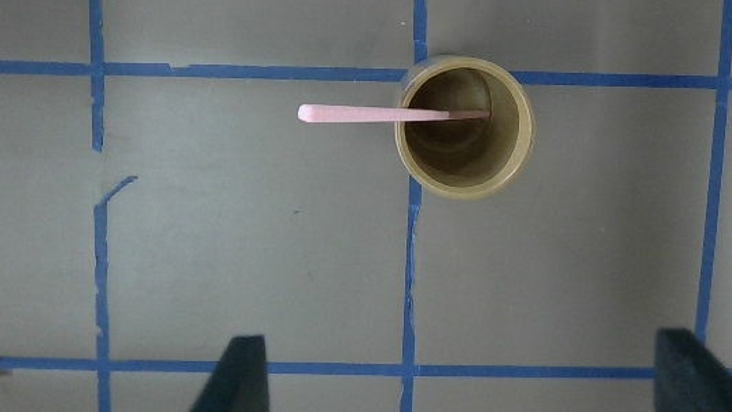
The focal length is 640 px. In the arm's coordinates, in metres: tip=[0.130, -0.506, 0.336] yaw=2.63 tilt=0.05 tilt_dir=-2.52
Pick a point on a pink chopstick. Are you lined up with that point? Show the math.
Pink chopstick: pixel (311, 113)
Going straight down, the gripper lands at: (418, 168)
Gap right in the picture: about -0.054 m
Gap up in the picture: about 0.055 m
Picture right, in the arm's axes = (cos(yaw), sin(yaw)) = (cos(2.63), sin(2.63)) = (-0.872, 0.490)
Picture up, in the arm's axes = (-sin(yaw), cos(yaw)) = (-0.490, -0.872)
Move = gap right * picture right + gap up * picture up = -0.054 * (-0.872, 0.490) + 0.055 * (-0.490, -0.872) = (0.020, -0.074) m
Goal = tip + move = (0.130, -0.506) + (0.020, -0.074) = (0.150, -0.580) m
Length of the move = sqrt(0.020^2 + (-0.074)^2) = 0.077 m
Lined up (within 0.02 m)? 0.077 >= 0.02, so no
